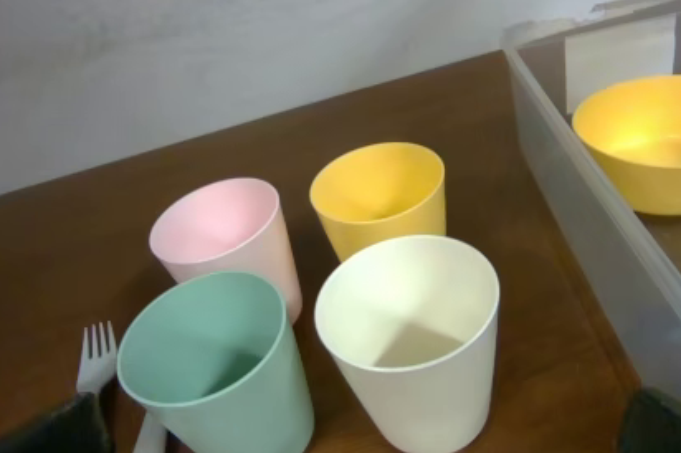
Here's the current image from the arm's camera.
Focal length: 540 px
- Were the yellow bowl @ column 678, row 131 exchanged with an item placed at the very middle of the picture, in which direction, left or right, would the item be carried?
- Right.
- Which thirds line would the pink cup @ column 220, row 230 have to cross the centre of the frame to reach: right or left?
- Right.
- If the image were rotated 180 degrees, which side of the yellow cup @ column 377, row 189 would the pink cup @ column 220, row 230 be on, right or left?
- Right.
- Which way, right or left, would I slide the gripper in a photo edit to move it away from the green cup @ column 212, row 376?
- Right.
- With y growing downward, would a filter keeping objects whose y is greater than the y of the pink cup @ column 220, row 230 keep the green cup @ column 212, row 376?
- Yes.
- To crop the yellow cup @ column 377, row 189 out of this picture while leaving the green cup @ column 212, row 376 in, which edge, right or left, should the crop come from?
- Right.
